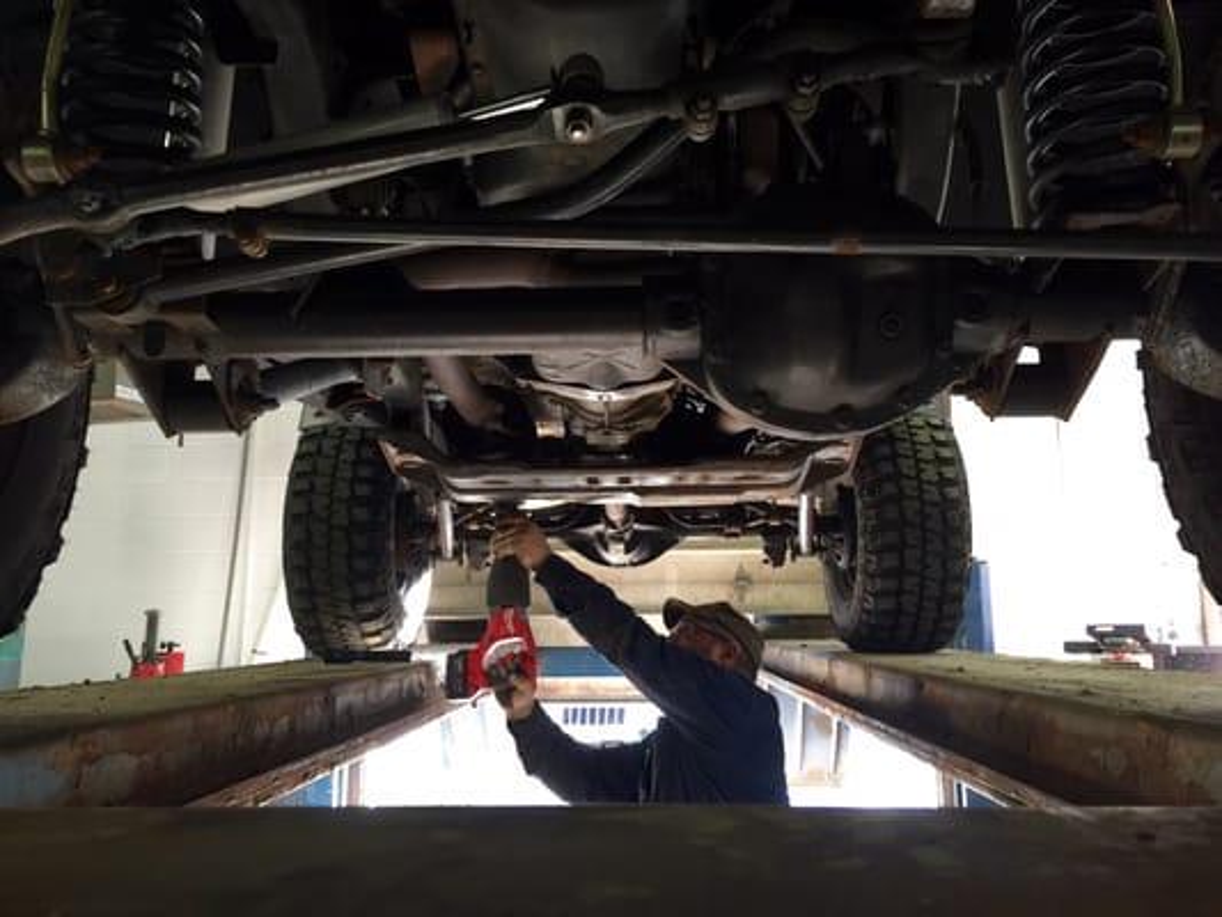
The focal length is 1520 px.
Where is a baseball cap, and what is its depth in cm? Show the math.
Position in the image: (718, 624)
Edges: (666, 601), (762, 645)
Size in the image = √((762 - 666)² + (645 - 601)²) = 106 px
Physical size ≈ 24.8 cm
Distance from the camera = focal length · physical size / size in the image = 1520 · 24.8 / 106 = 355.6 cm
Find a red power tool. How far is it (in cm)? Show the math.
Position in the image: (498, 638)
Edges: (473, 695), (523, 567)
Size in the image = √((523 - 473)² + (695 - 567)²) = 137 px
Physical size ≈ 34.0 cm
Distance from the camera = focal length · physical size / size in the image = 1520 · 34.0 / 137 = 377.2 cm
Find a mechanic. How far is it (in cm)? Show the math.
Position in the image: (668, 675)
Edges: (494, 553), (785, 803)
Size in the image = √((785 - 494)² + (803 - 553)²) = 384 px
Physical size ≈ 85.4 cm
Distance from the camera = focal length · physical size / size in the image = 1520 · 85.4 / 384 = 338.0 cm
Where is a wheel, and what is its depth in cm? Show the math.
Position in the image: (902, 539)
Edges: (886, 652), (920, 411)
Size in the image = √((920 - 886)² + (652 - 411)²) = 243 px
Physical size ≈ 67.7 cm
Distance from the camera = focal length · physical size / size in the image = 1520 · 67.7 / 243 = 423.5 cm
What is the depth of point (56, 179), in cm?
239.5
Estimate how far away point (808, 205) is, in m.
2.647
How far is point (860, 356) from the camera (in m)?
2.812
